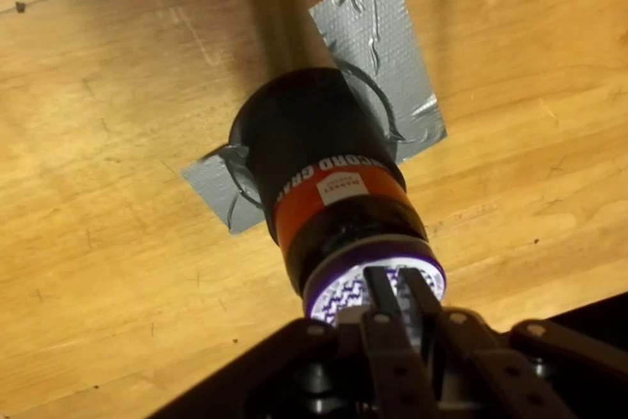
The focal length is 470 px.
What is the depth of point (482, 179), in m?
0.368
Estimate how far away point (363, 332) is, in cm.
12.1
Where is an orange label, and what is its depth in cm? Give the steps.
Location: (345, 176)
Edges: (275, 220), (390, 173)
Size in the image = sqrt((390 - 275)^2 + (220 - 173)^2) = 124 px
Real size ≈ 6.2 cm
Depth = focal length * real size / size in the image = 470 * 6.2 / 124 = 23.5 cm
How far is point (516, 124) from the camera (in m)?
0.339
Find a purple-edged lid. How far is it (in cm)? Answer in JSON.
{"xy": [334, 293], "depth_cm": 19.8}
